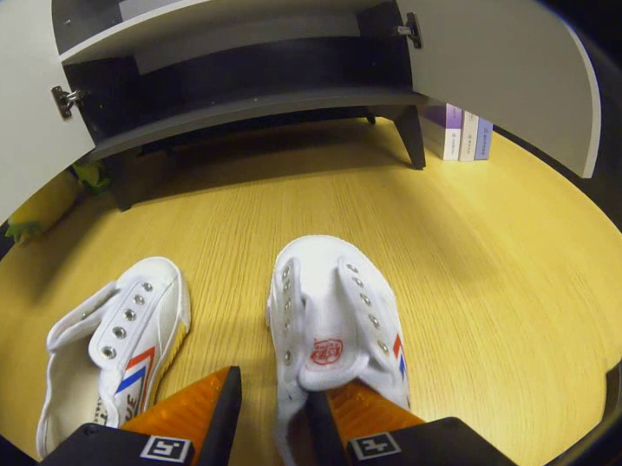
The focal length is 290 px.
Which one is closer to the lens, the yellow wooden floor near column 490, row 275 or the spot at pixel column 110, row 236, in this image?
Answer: The yellow wooden floor near column 490, row 275 is closer.
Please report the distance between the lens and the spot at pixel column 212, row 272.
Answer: Depth: 264mm.
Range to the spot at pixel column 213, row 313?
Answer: About 223mm from the camera.
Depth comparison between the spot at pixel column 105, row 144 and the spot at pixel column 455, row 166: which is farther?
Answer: The spot at pixel column 455, row 166.
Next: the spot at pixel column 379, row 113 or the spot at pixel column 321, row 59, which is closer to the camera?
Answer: The spot at pixel column 379, row 113, I think.
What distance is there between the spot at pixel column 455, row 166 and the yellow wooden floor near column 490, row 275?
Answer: Roughly 244mm in a straight line.
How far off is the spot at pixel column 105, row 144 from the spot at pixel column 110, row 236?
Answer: Close to 163mm.
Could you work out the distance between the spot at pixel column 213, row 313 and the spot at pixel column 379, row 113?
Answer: Somewhere around 349mm.
